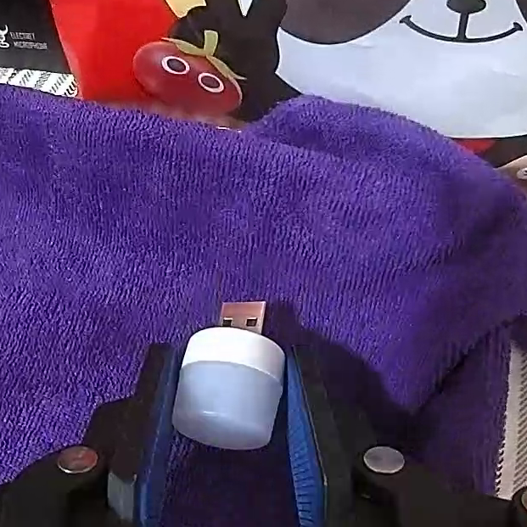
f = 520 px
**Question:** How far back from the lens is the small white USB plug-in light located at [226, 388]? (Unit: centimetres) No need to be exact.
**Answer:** 11 cm

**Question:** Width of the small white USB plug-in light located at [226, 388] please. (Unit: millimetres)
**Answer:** 22 mm

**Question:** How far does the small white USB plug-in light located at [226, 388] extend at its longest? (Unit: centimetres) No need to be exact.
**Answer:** 3 cm

